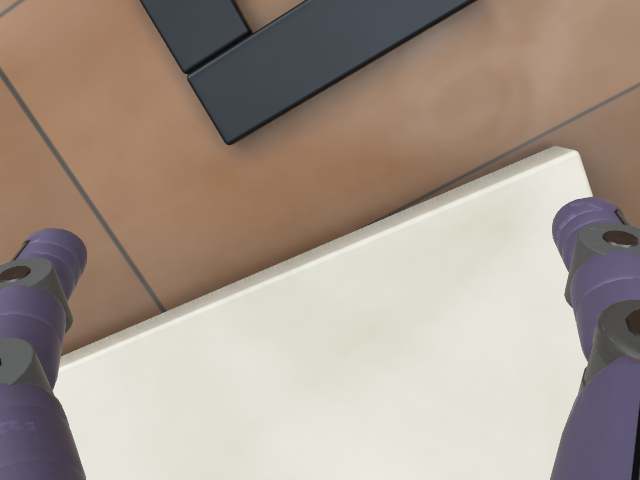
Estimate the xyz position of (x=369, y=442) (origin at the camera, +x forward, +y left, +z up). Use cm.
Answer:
(20.6, -2.1, -8.5)

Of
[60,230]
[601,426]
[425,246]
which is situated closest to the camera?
[601,426]

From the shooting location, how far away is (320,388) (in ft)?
0.658

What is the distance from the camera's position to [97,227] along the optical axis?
0.208m

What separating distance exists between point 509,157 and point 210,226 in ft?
0.404

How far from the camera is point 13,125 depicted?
0.199 metres

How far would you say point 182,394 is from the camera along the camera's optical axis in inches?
8.08

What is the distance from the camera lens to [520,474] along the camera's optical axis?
0.206m

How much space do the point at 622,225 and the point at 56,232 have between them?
143 millimetres

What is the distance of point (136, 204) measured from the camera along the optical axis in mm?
205

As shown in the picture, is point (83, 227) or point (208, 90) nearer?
point (208, 90)

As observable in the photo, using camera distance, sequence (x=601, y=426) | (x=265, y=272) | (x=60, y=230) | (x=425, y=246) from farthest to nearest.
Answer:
(x=265, y=272), (x=425, y=246), (x=60, y=230), (x=601, y=426)

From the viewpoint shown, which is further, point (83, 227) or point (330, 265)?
point (83, 227)

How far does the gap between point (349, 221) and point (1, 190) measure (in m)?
0.147

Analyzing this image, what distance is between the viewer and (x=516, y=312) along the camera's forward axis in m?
0.186

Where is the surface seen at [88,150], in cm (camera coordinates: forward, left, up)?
(20.0, 9.4, 3.6)

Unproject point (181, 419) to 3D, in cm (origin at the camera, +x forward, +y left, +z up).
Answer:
(20.9, 5.9, -7.6)

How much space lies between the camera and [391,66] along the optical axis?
0.602ft

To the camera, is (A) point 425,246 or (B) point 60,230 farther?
(A) point 425,246

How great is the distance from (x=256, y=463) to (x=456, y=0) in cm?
19.9

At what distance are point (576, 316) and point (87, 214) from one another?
186 millimetres

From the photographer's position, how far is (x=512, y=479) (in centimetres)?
20.7

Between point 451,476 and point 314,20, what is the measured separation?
19.1 centimetres
